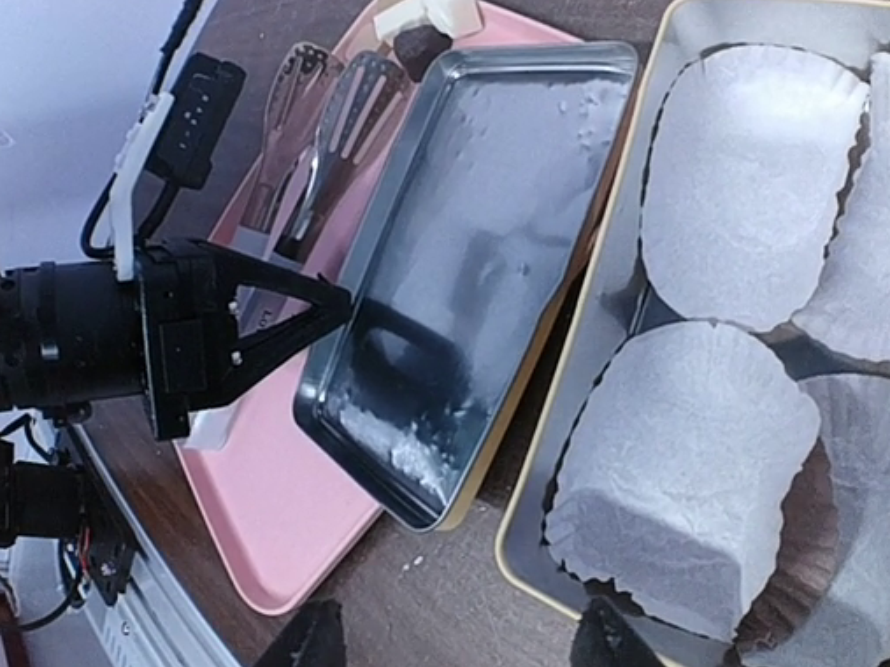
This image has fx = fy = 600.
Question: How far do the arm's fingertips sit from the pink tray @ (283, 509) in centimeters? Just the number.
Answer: 21.2

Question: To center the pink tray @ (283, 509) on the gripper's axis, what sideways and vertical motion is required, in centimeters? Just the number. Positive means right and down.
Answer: (-8.4, 11.8)

